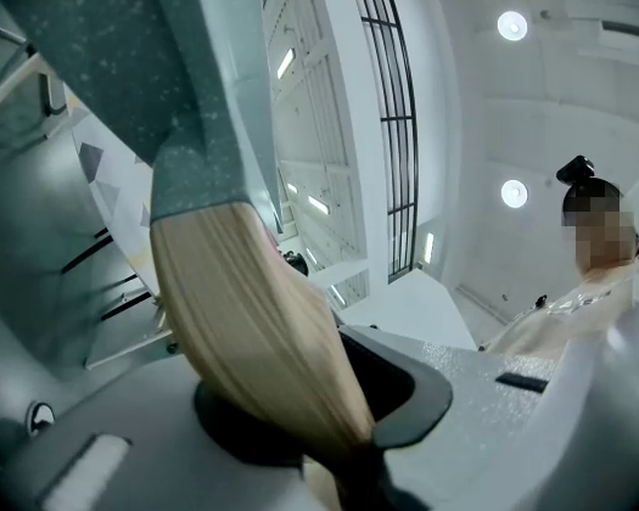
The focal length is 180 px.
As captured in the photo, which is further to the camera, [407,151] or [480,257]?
[480,257]

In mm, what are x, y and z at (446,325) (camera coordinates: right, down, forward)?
(2177, 1256, 2734)

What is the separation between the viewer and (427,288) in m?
3.30

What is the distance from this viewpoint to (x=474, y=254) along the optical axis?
4.12 meters

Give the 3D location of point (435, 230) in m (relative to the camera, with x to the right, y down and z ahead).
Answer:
(3.080, -0.627, 4.364)

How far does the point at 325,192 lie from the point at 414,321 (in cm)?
318.2

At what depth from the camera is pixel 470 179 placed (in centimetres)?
297.9

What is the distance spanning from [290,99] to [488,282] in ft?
23.38

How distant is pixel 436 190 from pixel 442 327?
2678 mm

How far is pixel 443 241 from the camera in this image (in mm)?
4148

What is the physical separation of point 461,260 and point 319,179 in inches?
180.39

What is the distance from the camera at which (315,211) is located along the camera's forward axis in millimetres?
4826

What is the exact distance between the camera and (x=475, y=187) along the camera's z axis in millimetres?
3042

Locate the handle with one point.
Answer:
(258, 320)

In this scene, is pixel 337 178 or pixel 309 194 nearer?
pixel 337 178

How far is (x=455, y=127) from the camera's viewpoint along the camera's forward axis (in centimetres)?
248.4

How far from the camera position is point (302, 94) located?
293.4 cm

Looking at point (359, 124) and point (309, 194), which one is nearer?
point (359, 124)
